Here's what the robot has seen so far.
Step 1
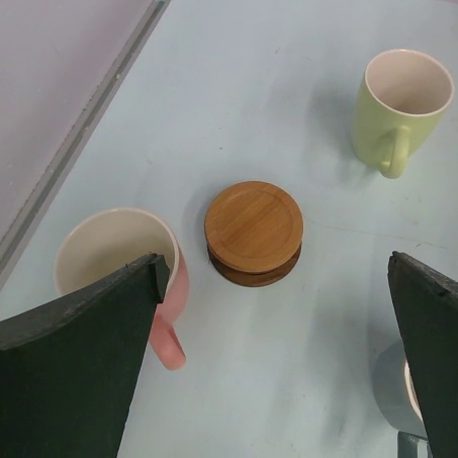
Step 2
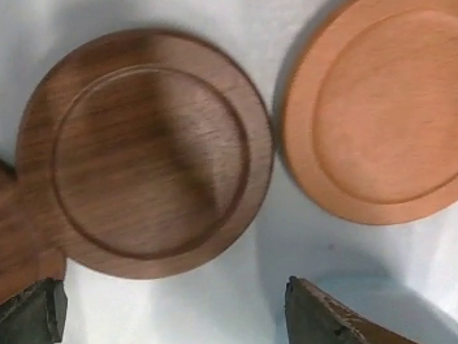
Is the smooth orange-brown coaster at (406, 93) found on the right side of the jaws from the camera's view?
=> Yes.
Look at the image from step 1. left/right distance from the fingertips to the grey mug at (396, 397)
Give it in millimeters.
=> 80 millimeters right.
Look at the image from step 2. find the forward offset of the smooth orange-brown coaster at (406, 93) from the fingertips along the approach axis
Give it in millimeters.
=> About 70 millimeters.
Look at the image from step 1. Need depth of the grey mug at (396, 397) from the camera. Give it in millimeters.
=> About 258 millimeters.
